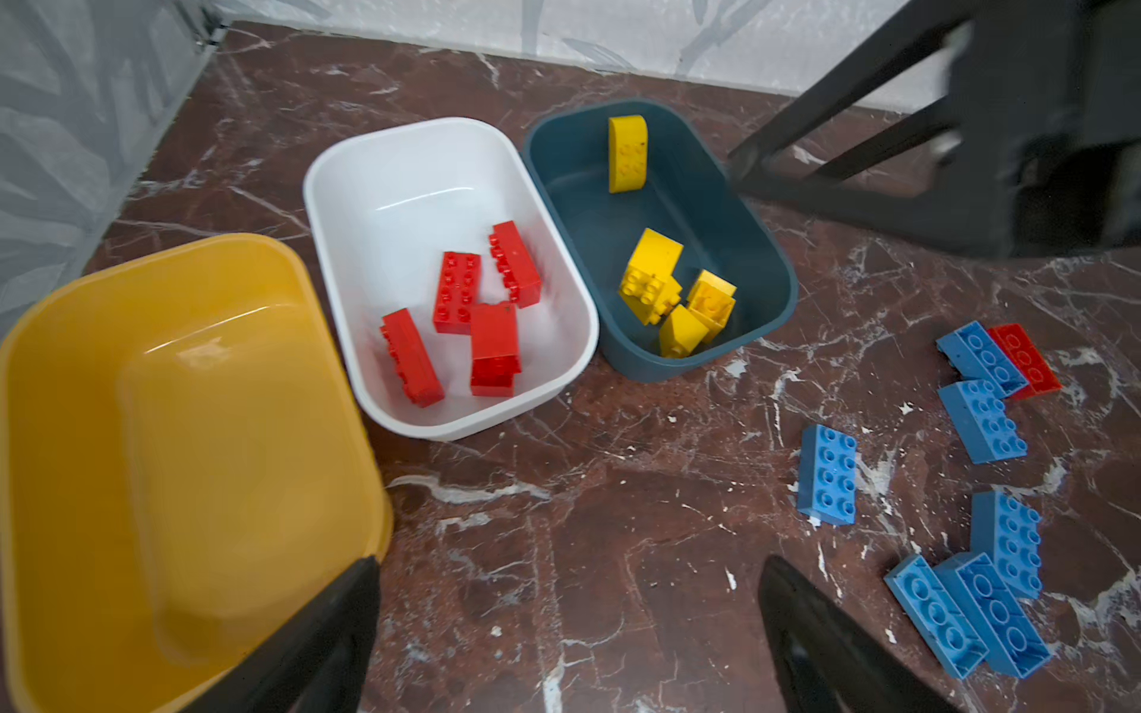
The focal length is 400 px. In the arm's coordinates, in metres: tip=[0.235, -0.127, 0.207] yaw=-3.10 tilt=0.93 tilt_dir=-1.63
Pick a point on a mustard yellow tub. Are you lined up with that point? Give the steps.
Mustard yellow tub: at (185, 432)
Where the gripper would land if lowered vertically: (526, 573)
Gap right in the picture: about -0.242 m
Gap up in the picture: about 0.084 m
Picture right, in the arm's axes = (cos(yaw), sin(yaw)) = (cos(-3.10), sin(-3.10)) = (-0.999, -0.042)
Picture up, in the arm's axes = (-sin(yaw), cos(yaw)) = (0.042, -0.999)
Move = gap right * picture right + gap up * picture up = -0.242 * (-0.999, -0.042) + 0.084 * (0.042, -0.999) = (0.245, -0.074) m
Target = tip + move = (0.235, -0.127) + (0.245, -0.074) = (0.480, -0.201) m
Distance to move = sqrt(0.245^2 + (-0.074)^2) = 0.256 m
Lined up (within 0.02 m)? 0.256 >= 0.02, so no
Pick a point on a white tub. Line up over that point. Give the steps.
White tub: at (432, 161)
Where the gripper would land if lowered vertically: (526, 573)
Gap right in the picture: about -0.097 m
Gap up in the picture: about 0.308 m
Picture right, in the arm's axes = (cos(yaw), sin(yaw)) = (cos(-3.10), sin(-3.10)) = (-0.999, -0.042)
Picture up, in the arm's axes = (-sin(yaw), cos(yaw)) = (0.042, -0.999)
Move = gap right * picture right + gap up * picture up = -0.097 * (-0.999, -0.042) + 0.308 * (0.042, -0.999) = (0.110, -0.304) m
Target = tip + move = (0.235, -0.127) + (0.110, -0.304) = (0.345, -0.431) m
Distance to move = sqrt(0.110^2 + (-0.304)^2) = 0.323 m
Lined up already (within 0.02 m)? 0.323 >= 0.02, so no
